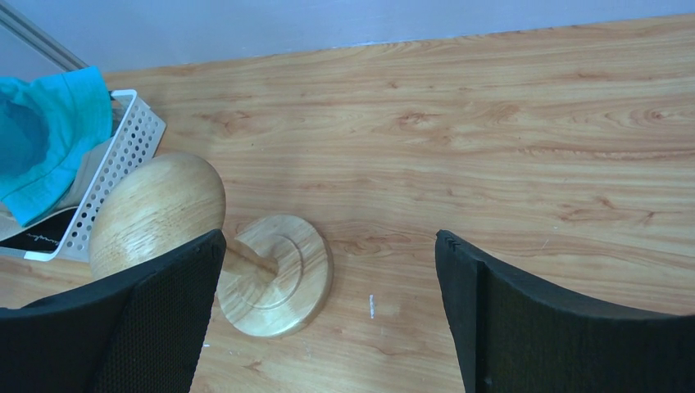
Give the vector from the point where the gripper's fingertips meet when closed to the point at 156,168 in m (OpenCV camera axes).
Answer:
(-0.139, -0.040, 0.122)

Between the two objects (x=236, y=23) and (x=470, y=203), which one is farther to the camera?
(x=236, y=23)

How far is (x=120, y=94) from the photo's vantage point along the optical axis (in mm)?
593

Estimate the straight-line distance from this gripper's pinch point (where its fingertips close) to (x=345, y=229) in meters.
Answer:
0.305

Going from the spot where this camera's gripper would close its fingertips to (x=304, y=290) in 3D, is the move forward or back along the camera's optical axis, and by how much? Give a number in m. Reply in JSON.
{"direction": "forward", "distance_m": 0.262}

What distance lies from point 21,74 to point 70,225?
1.436 ft

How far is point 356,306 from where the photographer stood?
0.408 meters

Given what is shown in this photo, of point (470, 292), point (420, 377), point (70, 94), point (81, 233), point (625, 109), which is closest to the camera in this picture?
point (470, 292)

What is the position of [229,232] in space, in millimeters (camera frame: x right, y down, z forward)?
(-166, 55, 509)

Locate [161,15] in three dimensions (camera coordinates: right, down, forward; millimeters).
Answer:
(-321, -313, 611)

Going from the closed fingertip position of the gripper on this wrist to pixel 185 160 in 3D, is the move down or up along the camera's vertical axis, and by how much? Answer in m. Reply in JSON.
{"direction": "up", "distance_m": 0.047}

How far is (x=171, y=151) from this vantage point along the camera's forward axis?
621mm

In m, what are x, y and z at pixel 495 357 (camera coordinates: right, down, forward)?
(0.039, 0.043, 0.091)

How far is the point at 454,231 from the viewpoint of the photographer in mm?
410

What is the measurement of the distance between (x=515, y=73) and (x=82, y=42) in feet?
2.711

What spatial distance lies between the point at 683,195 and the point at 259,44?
2.060ft

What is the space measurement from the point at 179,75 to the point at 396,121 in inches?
18.77

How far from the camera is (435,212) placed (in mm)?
426

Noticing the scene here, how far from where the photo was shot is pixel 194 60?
27.61 inches

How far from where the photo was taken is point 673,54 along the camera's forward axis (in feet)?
1.366

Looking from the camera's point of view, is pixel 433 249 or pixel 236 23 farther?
pixel 236 23

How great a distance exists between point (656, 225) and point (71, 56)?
105.3 centimetres

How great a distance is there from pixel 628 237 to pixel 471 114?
223 mm

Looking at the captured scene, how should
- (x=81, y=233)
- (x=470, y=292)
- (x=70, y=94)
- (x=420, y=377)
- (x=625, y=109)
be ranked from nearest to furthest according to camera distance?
(x=470, y=292)
(x=420, y=377)
(x=625, y=109)
(x=81, y=233)
(x=70, y=94)

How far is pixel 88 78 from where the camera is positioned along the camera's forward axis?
0.576 meters

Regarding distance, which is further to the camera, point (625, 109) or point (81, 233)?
point (81, 233)

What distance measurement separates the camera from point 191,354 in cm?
11.6
